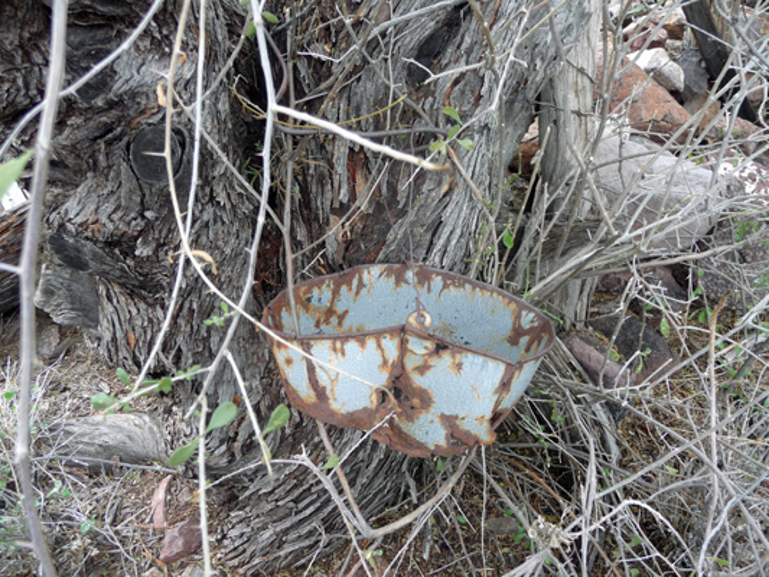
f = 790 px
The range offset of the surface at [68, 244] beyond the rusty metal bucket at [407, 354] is 12.4 cm.
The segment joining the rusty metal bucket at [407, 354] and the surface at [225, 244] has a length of 30.2 cm.
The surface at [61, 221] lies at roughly 84.6 cm from the camera.
